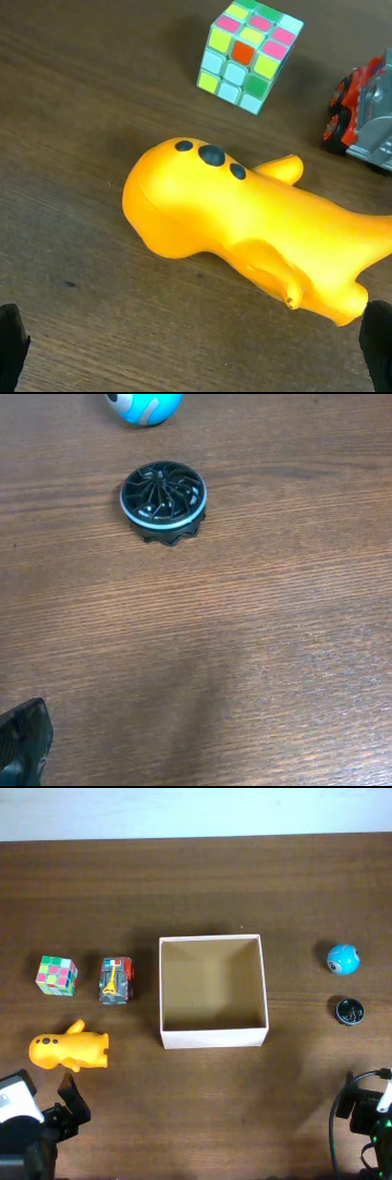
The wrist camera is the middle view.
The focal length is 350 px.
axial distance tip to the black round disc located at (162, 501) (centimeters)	14
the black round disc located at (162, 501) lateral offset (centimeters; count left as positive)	3
